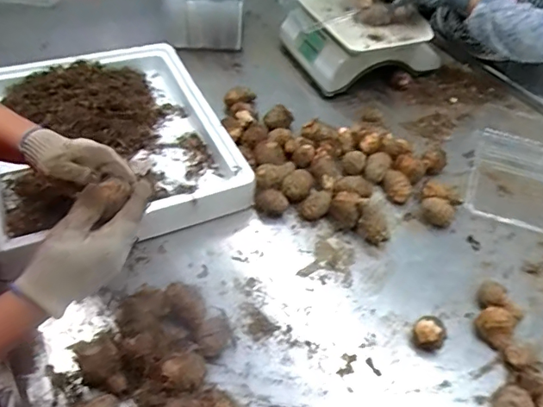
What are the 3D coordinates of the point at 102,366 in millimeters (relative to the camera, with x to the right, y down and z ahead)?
(-189, 182, 538)

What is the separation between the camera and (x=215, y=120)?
2.729 feet

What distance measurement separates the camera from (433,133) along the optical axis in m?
0.932

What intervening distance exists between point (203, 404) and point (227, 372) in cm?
7.6

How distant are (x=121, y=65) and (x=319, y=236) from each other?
0.531 metres

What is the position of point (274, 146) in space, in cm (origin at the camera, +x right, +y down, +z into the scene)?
(0.5, -9.7, 80.7)

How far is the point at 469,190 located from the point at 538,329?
0.257m

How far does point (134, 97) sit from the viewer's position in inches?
34.31

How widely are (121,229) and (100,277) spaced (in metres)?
0.056

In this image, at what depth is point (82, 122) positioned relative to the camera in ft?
2.552

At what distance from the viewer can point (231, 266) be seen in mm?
698

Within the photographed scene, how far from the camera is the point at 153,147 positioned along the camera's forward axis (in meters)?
0.830

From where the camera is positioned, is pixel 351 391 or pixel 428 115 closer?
pixel 351 391

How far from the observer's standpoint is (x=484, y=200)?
0.837 m

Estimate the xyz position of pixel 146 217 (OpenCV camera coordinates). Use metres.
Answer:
(-0.175, 0.020, 0.673)

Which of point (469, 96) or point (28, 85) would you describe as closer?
point (28, 85)

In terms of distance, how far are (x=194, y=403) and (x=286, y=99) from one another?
0.666 m

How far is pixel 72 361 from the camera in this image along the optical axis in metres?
0.577

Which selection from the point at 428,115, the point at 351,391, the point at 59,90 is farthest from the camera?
the point at 428,115

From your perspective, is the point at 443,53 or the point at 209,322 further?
the point at 443,53

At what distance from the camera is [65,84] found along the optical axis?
87.1 cm

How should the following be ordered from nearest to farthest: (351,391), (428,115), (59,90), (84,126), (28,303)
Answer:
(28,303) → (351,391) → (84,126) → (59,90) → (428,115)

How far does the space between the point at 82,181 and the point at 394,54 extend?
715 mm
